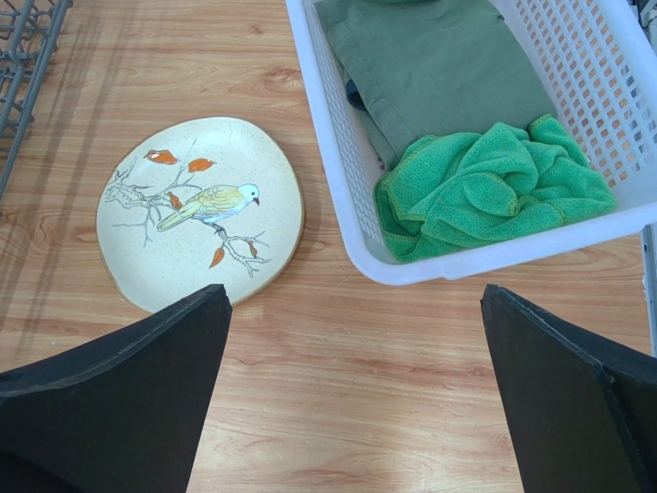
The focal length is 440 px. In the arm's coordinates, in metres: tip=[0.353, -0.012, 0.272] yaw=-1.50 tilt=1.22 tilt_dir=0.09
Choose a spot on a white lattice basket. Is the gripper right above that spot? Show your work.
White lattice basket: at (580, 36)
Where the gripper would land: (374, 359)
Offset right in the image ≈ 0.192 m
Offset up in the image ≈ 0.271 m
Image right, in the arm's axes = (cos(yaw), sin(yaw)) = (cos(-1.50), sin(-1.50)) = (0.071, -0.997)
Image up, in the arm's axes = (-sin(yaw), cos(yaw)) = (0.997, 0.071)
Move = offset right × image right + offset up × image up = 0.192 × (0.071, -0.997) + 0.271 × (0.997, 0.071) = (0.284, -0.172) m
New position = tip + move = (0.353, -0.012) + (0.284, -0.172) = (0.637, -0.184) m
Length of the move = √(0.284² + (-0.172)²) = 0.332 m
Lined up (within 0.02 m)? 0.332 ≥ 0.02, so no
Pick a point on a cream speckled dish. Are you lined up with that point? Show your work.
Cream speckled dish: at (200, 204)
Where the gripper would land: (374, 359)
Offset right in the image ≈ -0.169 m
Offset up in the image ≈ 0.148 m
Image right, in the arm's axes = (cos(yaw), sin(yaw)) = (cos(-1.50), sin(-1.50)) = (0.071, -0.997)
Image up, in the arm's axes = (-sin(yaw), cos(yaw)) = (0.997, 0.071)
Move = offset right × image right + offset up × image up = -0.169 × (0.071, -0.997) + 0.148 × (0.997, 0.071) = (0.136, 0.179) m
New position = tip + move = (0.353, -0.012) + (0.136, 0.179) = (0.489, 0.167) m
Length of the move = √(0.136² + 0.179²) = 0.225 m
Lined up (within 0.02 m)? 0.225 ≥ 0.02, so no
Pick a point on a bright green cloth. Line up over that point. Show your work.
Bright green cloth: at (480, 190)
Where the gripper would land: (374, 359)
Offset right in the image ≈ 0.084 m
Offset up in the image ≈ 0.113 m
Image right, in the arm's axes = (cos(yaw), sin(yaw)) = (cos(-1.50), sin(-1.50)) = (0.071, -0.997)
Image up, in the arm's axes = (-sin(yaw), cos(yaw)) = (0.997, 0.071)
Move = offset right × image right + offset up × image up = 0.084 × (0.071, -0.997) + 0.113 × (0.997, 0.071) = (0.119, -0.076) m
New position = tip + move = (0.353, -0.012) + (0.119, -0.076) = (0.472, -0.088) m
Length of the move = √(0.119² + (-0.076)²) = 0.141 m
Lined up already (within 0.02 m)? 0.141 ≥ 0.02, so no
